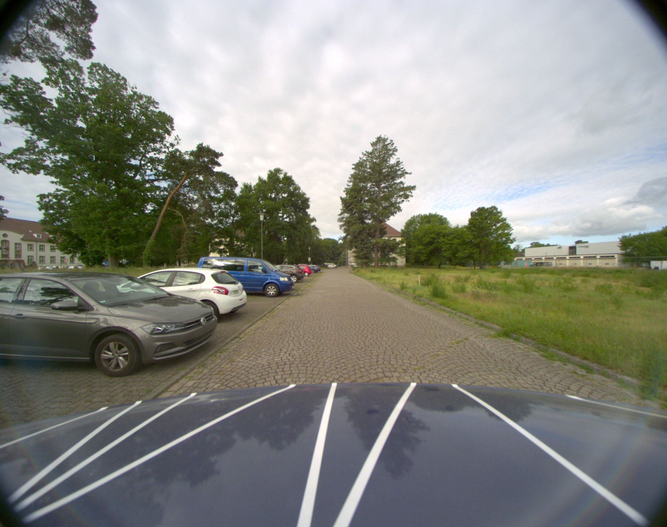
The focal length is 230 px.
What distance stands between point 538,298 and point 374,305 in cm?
760

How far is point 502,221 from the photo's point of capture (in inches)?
1533

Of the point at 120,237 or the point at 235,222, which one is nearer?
the point at 120,237

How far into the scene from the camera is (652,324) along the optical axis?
20.1ft

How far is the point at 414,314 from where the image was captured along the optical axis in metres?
7.93

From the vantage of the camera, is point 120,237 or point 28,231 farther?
point 28,231

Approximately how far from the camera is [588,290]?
42.6ft

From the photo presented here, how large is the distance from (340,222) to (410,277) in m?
29.0

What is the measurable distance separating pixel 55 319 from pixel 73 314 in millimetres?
176

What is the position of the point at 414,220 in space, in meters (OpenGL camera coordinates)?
(25.59, 14.74, -75.54)

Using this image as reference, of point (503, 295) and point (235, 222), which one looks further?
point (235, 222)

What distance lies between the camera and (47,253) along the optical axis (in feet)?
258

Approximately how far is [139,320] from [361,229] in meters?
49.3

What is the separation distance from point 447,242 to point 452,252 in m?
5.03

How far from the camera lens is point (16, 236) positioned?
232ft

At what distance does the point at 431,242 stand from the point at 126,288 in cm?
5860

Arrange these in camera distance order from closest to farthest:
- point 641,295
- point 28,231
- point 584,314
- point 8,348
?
point 8,348 → point 584,314 → point 641,295 → point 28,231

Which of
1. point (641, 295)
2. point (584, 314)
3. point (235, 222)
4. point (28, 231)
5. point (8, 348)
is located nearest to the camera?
point (8, 348)

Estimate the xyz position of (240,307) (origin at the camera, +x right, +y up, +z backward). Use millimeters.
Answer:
(-2813, -1227, -7024)

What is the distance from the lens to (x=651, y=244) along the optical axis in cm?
7872

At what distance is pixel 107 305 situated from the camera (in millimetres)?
4732

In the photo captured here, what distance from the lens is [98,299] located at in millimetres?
4604

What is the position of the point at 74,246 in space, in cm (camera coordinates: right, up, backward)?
(-5194, 389, -4677)
